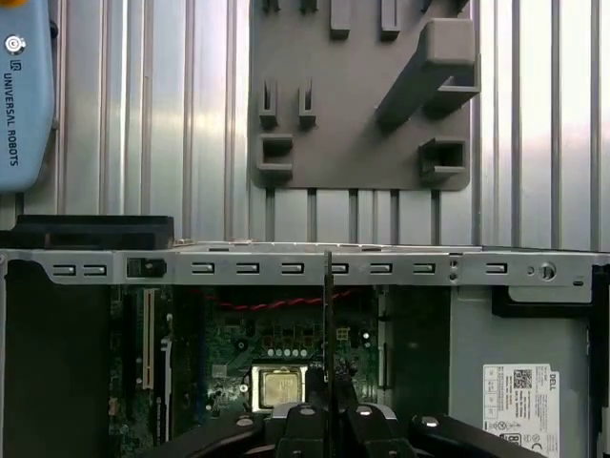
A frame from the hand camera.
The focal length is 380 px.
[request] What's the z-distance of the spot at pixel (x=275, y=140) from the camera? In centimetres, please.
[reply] Somewhere near 31.7 cm.
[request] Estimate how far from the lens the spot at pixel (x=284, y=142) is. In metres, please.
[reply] It's roughly 0.321 m from the lens.
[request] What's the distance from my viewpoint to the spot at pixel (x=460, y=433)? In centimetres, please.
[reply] Its depth is about 10.1 cm.
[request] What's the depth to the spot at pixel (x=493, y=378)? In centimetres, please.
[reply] Around 20.5 cm.
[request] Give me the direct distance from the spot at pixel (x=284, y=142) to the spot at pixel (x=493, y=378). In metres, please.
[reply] Somewhere around 0.229 m.
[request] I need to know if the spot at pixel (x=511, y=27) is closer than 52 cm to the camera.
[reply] Yes
